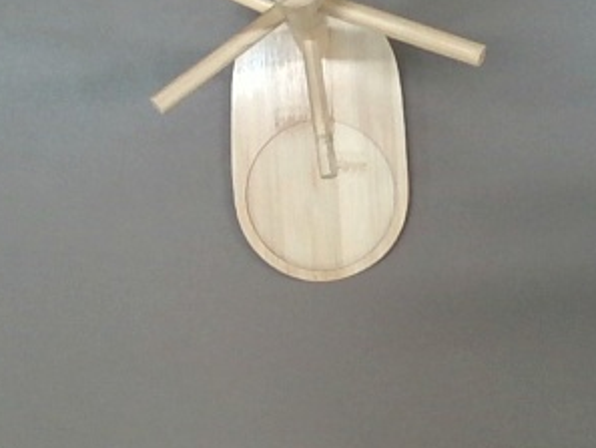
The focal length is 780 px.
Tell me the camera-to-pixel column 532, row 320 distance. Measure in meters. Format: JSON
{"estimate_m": 0.634}

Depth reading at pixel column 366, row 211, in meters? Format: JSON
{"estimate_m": 0.618}

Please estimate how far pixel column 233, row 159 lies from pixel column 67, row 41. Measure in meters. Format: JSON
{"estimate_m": 0.164}

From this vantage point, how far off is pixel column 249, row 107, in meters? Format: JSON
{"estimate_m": 0.611}

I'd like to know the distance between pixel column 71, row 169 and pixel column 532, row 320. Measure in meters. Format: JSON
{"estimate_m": 0.396}

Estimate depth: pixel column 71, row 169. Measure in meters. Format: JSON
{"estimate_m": 0.634}

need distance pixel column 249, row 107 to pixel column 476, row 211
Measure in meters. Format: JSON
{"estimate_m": 0.199}

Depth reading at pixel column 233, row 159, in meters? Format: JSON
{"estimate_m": 0.617}

